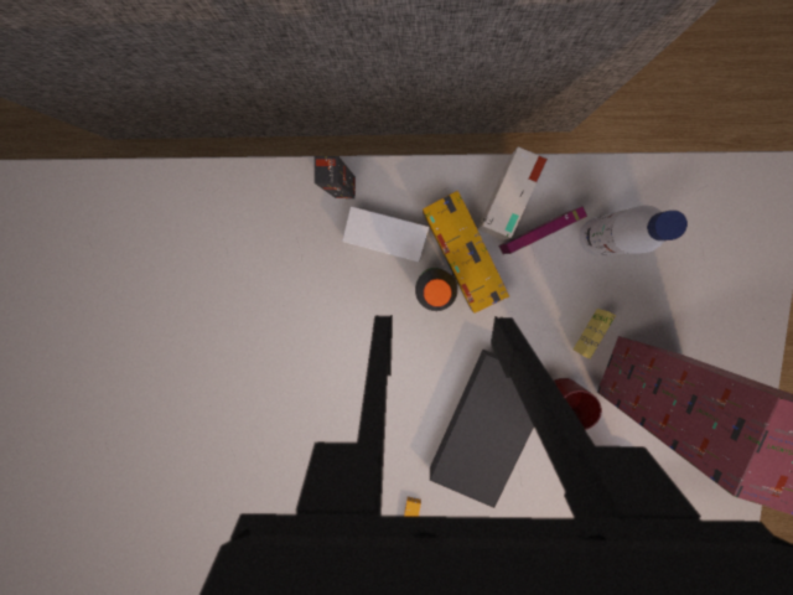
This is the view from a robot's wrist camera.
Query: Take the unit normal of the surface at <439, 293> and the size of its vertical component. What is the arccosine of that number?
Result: Approximately 0 deg
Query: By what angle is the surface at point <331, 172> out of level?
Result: Approximately 2 deg
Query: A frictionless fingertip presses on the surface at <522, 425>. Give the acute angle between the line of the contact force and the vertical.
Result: Approximately 0 deg
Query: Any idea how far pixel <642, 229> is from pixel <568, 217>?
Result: Approximately 3 in
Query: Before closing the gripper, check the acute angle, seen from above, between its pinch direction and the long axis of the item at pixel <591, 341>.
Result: Approximately 65 deg
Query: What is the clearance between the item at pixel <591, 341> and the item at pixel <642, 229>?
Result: Approximately 3 in
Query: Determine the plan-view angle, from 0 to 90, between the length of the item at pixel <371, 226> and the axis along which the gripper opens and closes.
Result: Approximately 14 deg
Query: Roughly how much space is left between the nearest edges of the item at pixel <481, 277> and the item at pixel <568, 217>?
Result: Approximately 1 in
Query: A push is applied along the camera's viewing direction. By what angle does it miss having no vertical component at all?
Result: Approximately 82 deg
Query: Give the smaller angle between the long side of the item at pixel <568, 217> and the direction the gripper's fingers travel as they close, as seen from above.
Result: Approximately 28 deg
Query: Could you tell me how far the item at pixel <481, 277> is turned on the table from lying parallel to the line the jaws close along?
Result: Approximately 62 deg
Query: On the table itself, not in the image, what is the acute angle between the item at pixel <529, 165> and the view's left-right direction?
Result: Approximately 67 deg
